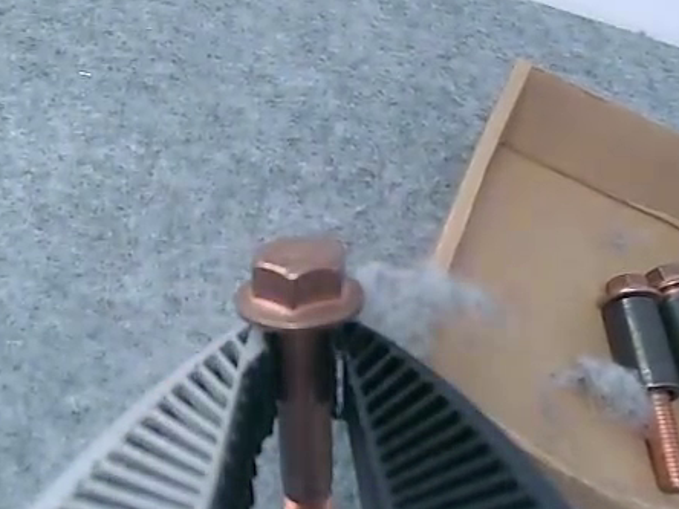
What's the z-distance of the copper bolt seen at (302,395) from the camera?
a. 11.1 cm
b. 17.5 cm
a
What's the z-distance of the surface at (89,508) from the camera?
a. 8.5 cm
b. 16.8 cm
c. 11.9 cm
a
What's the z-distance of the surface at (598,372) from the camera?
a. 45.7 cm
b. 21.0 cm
b
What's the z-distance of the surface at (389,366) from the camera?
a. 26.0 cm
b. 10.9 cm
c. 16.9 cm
b
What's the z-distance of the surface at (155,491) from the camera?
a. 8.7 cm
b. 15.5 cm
a
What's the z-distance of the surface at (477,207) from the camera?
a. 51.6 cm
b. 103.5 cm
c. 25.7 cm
c
